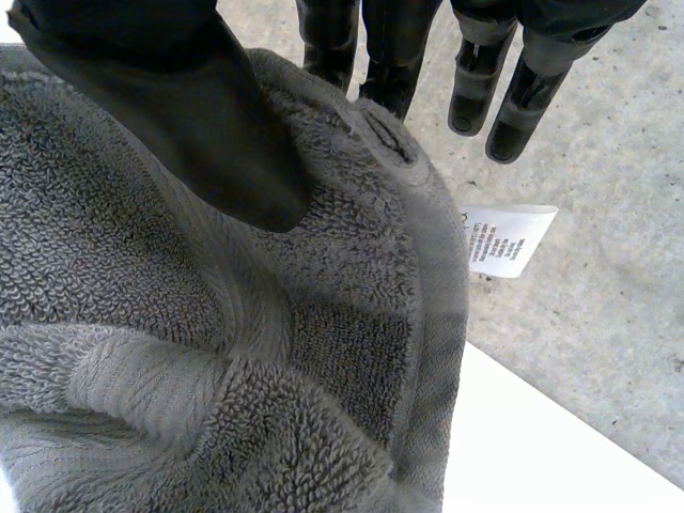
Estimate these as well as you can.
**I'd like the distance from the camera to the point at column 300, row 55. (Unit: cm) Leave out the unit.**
63.2

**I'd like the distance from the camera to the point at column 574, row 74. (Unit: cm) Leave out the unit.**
46.4

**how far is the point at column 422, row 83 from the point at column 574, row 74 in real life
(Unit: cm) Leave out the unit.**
17.4

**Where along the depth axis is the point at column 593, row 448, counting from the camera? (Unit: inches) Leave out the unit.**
16.0

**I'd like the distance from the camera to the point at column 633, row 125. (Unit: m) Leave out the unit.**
0.438

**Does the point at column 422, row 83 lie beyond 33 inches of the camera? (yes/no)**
no

